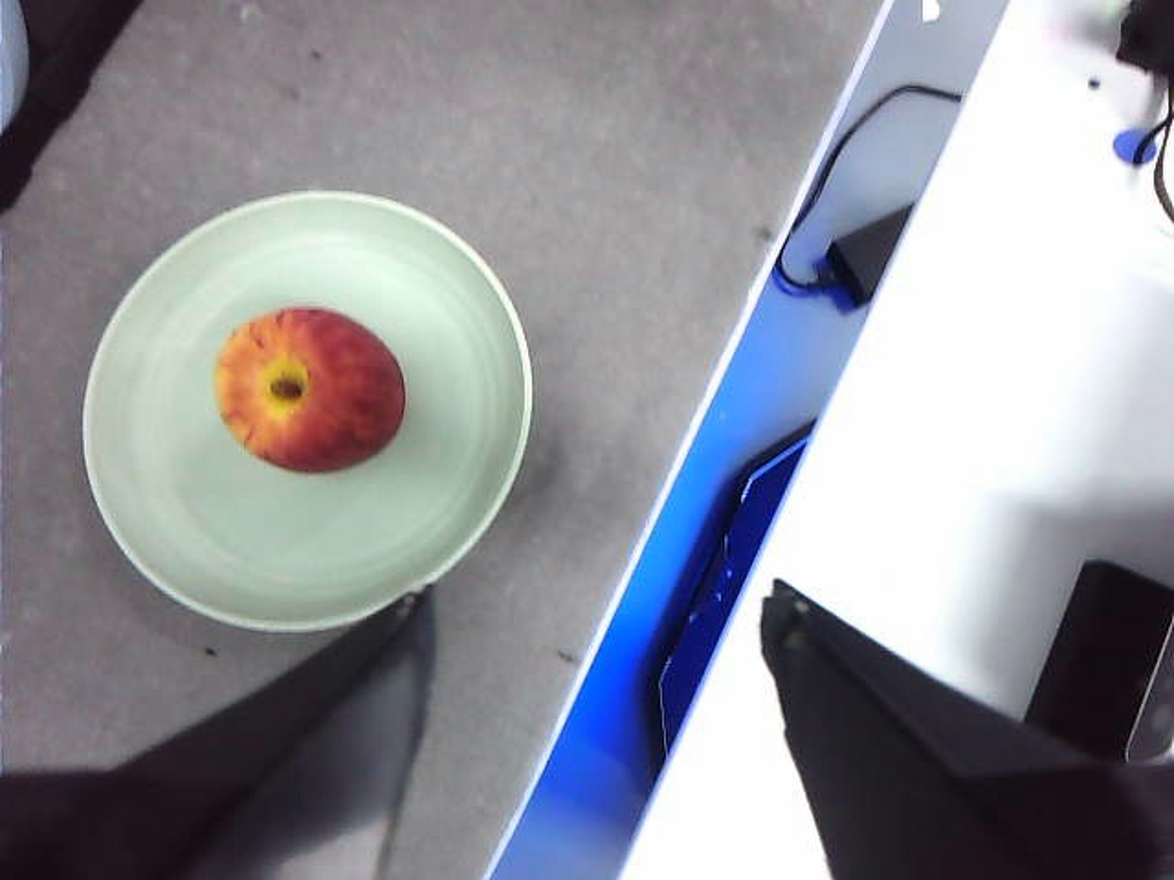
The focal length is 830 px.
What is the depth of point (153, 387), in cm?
38.7
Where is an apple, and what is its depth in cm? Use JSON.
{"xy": [310, 391], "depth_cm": 32.9}
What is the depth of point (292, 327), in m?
0.333
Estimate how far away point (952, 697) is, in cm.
9.3
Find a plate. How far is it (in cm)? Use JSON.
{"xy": [221, 530], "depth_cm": 37.8}
